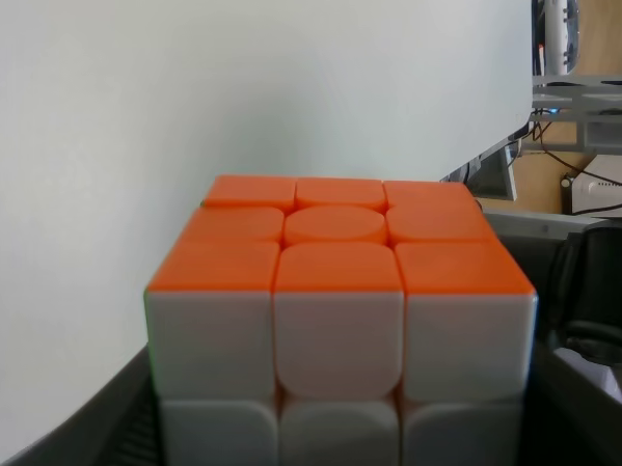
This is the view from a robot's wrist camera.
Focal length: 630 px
Check which of pixel [621, 94] and the cube located at [341, 324] is farther from the camera. pixel [621, 94]
Can you measure the cube located at [341, 324] to pixel [291, 279]? No need to be exact. 0.01 meters
Could you work out the distance between pixel [45, 414] and pixel [364, 455]? No need to be exact. 0.29 meters
Estimate the camera's range to pixel [6, 341]. No need to be exact. 0.32 meters
